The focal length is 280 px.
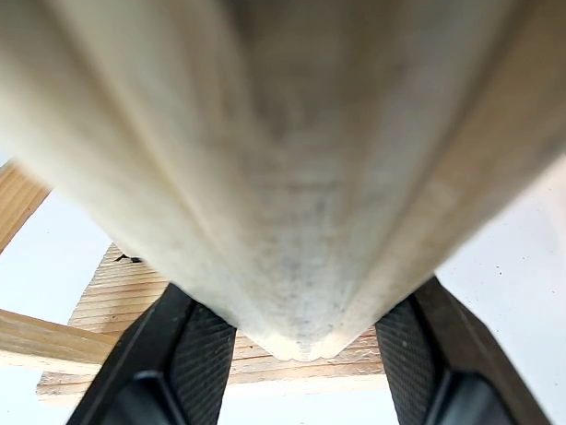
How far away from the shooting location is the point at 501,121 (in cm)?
3.8

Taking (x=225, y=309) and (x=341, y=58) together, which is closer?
(x=341, y=58)

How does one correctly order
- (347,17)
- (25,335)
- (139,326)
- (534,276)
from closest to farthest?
(347,17) < (139,326) < (25,335) < (534,276)

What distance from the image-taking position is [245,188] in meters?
0.043

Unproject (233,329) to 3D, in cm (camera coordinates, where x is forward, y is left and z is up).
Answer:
(8.0, 1.4, -3.4)

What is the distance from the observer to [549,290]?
0.198 metres

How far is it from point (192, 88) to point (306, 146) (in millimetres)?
16

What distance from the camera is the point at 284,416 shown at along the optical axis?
15.9cm

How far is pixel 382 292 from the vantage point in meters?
0.062

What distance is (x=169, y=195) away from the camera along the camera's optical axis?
0.150 ft

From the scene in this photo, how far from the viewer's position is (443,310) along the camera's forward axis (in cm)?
5.9

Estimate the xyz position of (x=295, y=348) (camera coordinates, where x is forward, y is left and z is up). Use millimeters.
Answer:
(87, -4, -44)

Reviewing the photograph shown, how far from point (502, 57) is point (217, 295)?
6.4 cm

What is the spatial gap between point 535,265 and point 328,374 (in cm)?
20.4

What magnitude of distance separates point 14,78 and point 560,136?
0.248 ft

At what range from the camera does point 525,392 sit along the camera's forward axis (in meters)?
0.046

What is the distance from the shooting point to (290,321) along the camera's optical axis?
69 millimetres

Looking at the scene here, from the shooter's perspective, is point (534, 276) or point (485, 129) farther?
point (534, 276)

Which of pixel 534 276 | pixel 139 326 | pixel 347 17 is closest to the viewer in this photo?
pixel 347 17

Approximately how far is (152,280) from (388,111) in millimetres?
208

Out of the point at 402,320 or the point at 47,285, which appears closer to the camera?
the point at 402,320

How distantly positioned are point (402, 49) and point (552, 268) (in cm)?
27.5

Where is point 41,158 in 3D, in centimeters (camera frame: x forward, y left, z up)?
(4.3, 3.6, 0.8)
